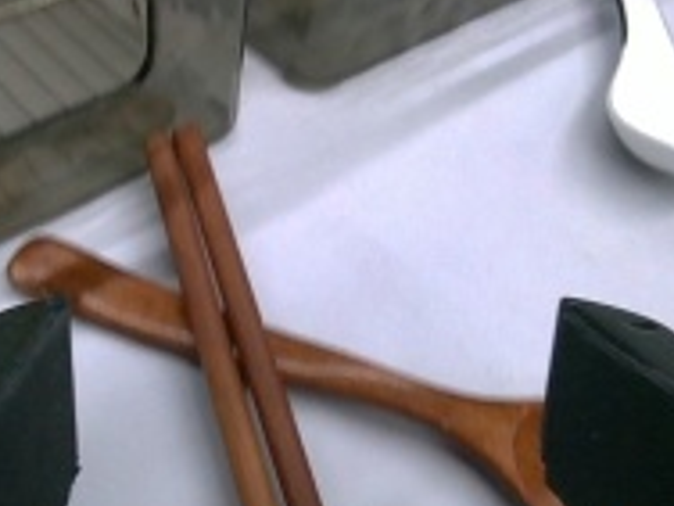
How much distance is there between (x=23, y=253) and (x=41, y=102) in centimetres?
6.0

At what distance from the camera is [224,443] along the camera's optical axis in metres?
0.15

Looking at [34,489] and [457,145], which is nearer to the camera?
[34,489]

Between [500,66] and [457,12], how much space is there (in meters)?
0.02

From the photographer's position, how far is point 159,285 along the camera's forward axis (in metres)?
0.18

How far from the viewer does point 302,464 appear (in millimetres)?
153

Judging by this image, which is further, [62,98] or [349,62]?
[349,62]

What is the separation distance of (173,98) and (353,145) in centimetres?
5.9

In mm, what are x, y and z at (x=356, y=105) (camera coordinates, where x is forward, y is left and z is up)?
(246, -5, 45)

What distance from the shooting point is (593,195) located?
0.24 meters

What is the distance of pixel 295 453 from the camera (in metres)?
0.15

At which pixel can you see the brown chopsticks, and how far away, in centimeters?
(238,357), 16.9 centimeters

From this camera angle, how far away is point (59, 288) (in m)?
0.17

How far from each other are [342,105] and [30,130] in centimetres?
10.4

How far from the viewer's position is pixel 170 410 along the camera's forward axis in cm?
16.7

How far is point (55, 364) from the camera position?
0.09m

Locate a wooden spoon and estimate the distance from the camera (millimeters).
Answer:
(381, 385), 169 millimeters

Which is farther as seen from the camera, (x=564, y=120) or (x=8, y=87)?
(x=564, y=120)

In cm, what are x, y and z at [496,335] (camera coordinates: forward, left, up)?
(19.7, -3.8, -2.1)
